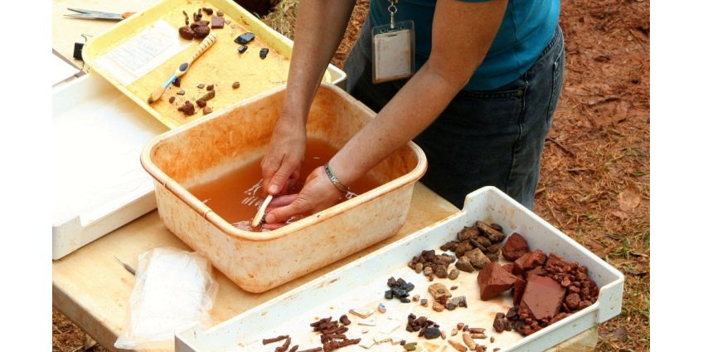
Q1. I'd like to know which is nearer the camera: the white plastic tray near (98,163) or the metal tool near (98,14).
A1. white plastic tray

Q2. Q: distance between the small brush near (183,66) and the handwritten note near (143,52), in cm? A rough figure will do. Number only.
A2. 8

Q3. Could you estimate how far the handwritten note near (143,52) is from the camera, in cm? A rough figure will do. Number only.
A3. 196

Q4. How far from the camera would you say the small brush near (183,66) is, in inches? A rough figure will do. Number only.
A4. 76

